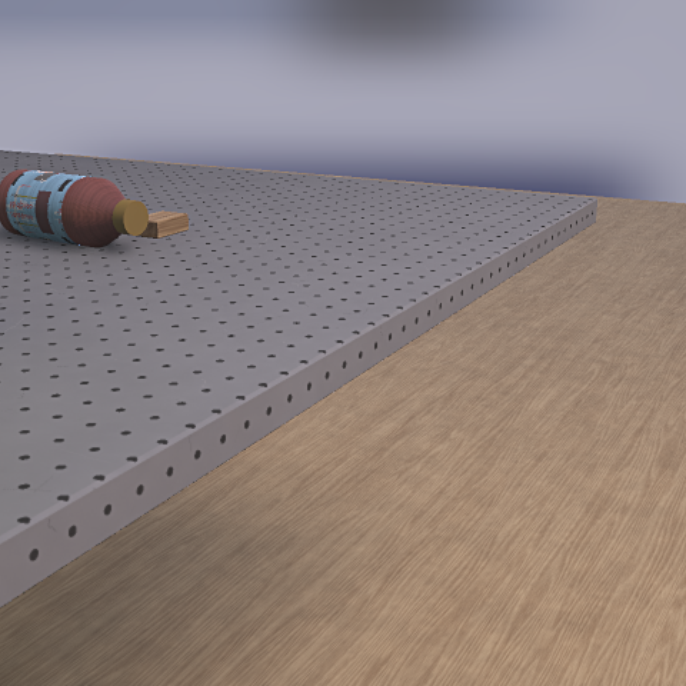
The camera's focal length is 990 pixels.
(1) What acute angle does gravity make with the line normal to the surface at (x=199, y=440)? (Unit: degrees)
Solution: 90°
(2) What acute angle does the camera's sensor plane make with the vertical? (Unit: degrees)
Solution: 18°
